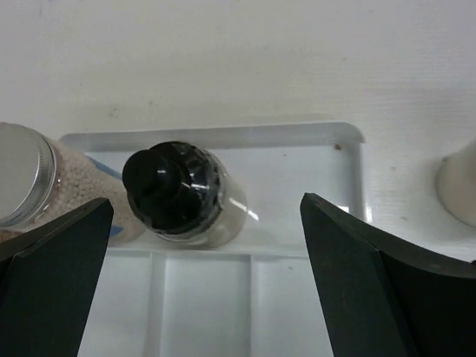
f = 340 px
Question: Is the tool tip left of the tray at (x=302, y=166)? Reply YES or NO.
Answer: YES.

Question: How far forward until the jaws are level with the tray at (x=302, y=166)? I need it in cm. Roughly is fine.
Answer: 10

